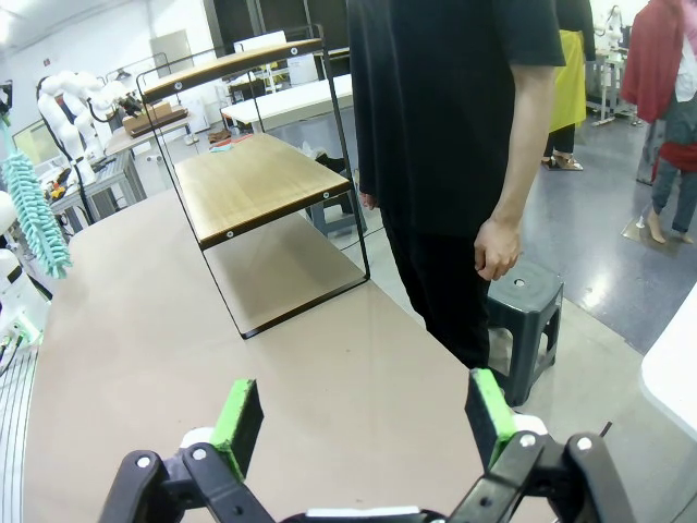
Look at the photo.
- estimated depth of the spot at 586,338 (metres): 1.35
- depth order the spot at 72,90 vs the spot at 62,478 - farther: spot at 72,90
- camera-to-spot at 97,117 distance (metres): 1.98
